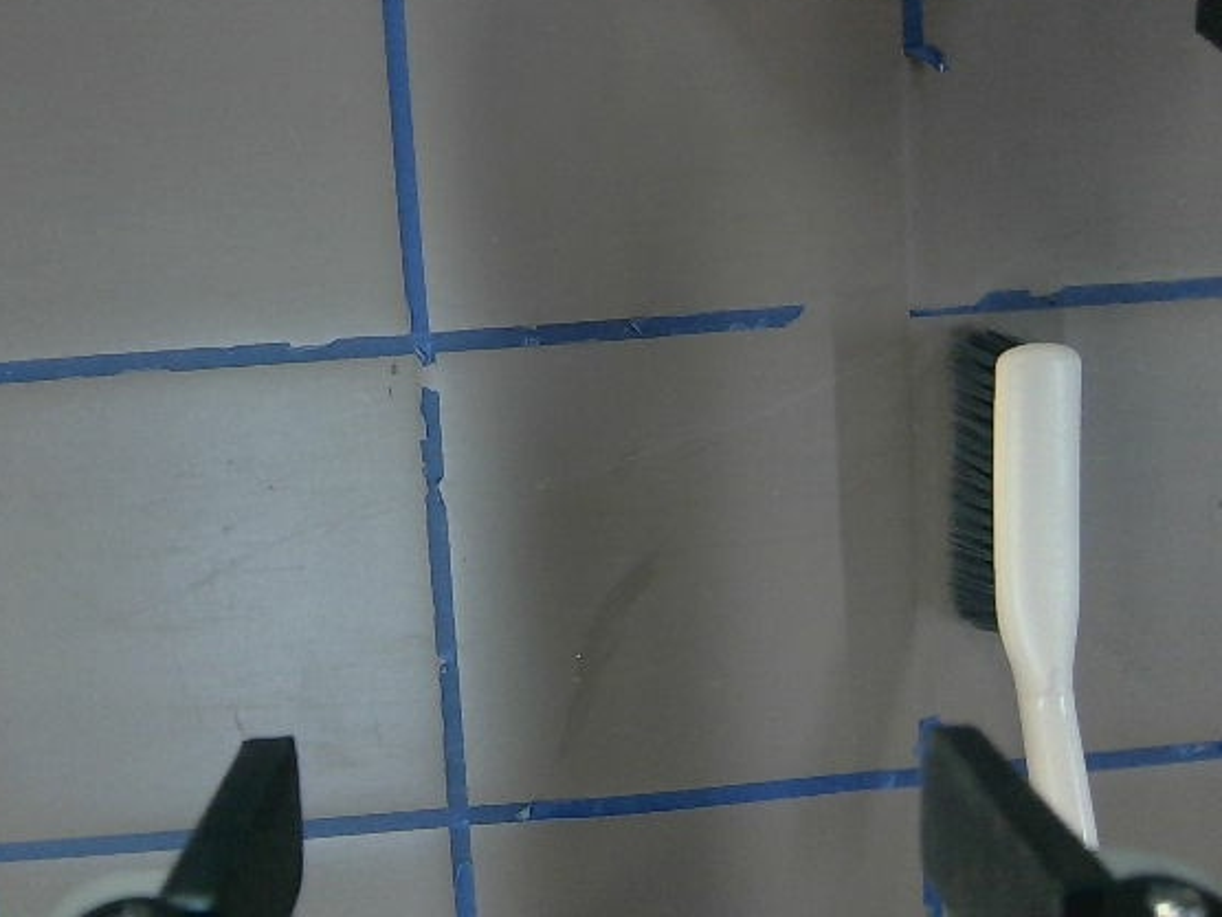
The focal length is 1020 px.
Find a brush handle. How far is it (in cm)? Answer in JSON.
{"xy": [1038, 377], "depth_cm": 45.2}
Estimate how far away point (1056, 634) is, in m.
0.461
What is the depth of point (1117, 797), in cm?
52.5
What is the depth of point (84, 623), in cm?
49.7
